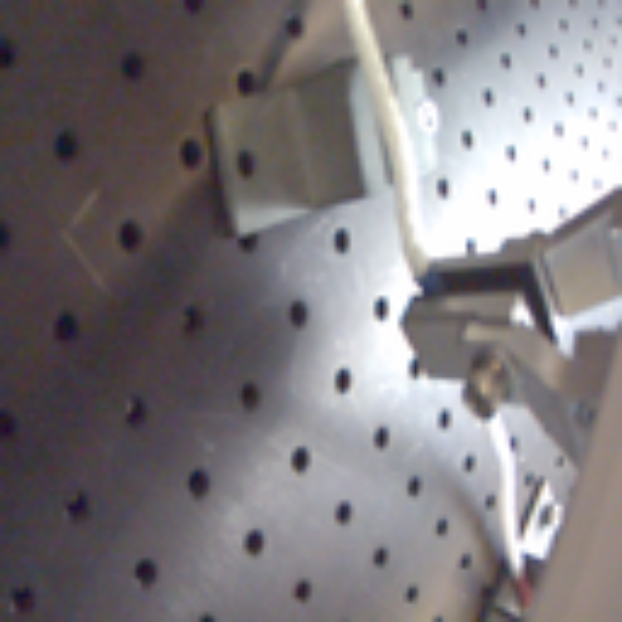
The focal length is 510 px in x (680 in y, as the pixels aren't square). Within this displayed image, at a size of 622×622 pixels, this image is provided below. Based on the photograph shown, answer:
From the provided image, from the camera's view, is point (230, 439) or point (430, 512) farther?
point (430, 512)

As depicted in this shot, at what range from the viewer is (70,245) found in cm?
12.2

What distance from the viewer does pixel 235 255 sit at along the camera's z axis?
0.15 m

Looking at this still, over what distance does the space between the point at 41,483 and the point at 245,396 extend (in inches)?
2.69

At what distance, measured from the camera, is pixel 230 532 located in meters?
0.15

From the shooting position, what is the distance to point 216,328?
14.7 cm

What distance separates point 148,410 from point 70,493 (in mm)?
28

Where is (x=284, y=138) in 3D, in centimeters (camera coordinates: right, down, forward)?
(-1.0, -4.0, 15.2)

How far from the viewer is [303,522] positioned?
0.17m

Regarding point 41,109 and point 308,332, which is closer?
point 41,109

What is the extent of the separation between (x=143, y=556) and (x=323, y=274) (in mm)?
87

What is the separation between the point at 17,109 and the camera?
0.11 metres

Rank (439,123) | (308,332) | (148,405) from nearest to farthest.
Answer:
(148,405) < (308,332) < (439,123)

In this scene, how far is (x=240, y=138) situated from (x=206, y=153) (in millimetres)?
10

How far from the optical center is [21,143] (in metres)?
0.11

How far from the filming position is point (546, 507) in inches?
10.06

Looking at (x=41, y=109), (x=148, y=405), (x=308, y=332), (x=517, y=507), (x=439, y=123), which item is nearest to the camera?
(x=41, y=109)

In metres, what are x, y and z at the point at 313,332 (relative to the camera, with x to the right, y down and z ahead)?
(-0.001, 0.004, 0.167)

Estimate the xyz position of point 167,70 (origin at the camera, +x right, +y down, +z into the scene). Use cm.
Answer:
(-4.2, -5.2, 13.5)

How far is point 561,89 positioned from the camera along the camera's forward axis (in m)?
0.26

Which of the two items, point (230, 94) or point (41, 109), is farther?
point (230, 94)

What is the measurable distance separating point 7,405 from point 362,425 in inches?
4.58

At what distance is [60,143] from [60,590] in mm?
95
